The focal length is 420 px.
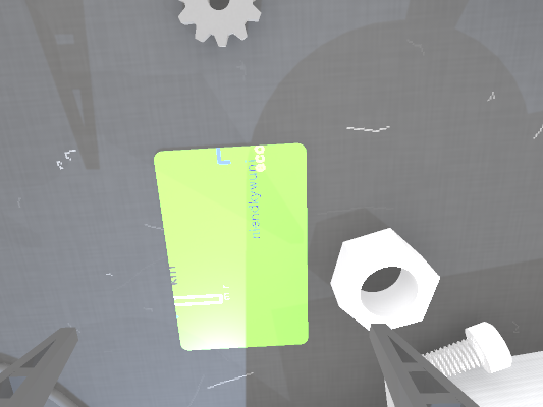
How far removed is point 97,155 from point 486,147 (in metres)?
0.138

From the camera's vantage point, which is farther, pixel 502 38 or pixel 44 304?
pixel 44 304

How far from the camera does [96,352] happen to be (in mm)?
173

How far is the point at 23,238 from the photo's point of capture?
0.154 meters

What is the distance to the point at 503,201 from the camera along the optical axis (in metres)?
0.160

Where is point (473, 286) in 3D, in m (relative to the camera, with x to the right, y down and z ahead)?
(0.082, 0.034, 0.172)

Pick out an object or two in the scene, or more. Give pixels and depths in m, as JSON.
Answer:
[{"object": "nut", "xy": [392, 299], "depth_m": 0.162}, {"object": "bolt", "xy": [473, 352], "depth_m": 0.167}, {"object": "card", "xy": [236, 243], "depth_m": 0.158}, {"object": "gear", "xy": [223, 18], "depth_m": 0.125}]

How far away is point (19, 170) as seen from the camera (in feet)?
0.476

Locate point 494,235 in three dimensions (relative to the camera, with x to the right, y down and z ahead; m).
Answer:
(0.086, 0.013, 0.164)

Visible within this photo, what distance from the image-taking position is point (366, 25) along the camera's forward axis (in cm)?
13.7

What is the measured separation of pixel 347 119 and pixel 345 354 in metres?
0.101

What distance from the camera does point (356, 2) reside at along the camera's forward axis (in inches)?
5.29

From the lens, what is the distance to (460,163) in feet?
0.505

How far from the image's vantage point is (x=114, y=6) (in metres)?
0.130

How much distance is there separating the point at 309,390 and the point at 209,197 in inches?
3.97

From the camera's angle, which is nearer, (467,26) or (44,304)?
(467,26)
